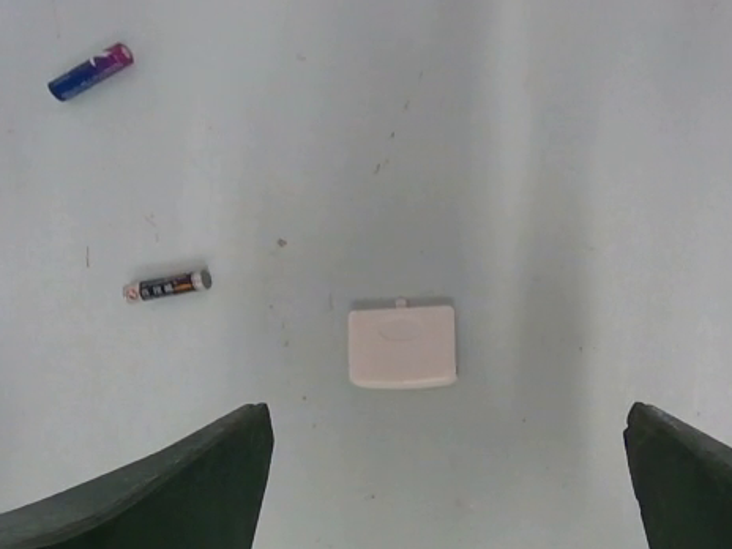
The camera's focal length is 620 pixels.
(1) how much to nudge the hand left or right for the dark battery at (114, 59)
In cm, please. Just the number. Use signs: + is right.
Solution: -16.1
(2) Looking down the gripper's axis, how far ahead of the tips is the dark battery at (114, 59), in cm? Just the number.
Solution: 21.3
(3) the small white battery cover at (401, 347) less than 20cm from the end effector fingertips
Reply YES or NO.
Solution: YES
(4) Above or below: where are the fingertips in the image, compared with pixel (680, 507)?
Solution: above
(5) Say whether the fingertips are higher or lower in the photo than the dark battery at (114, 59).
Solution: lower
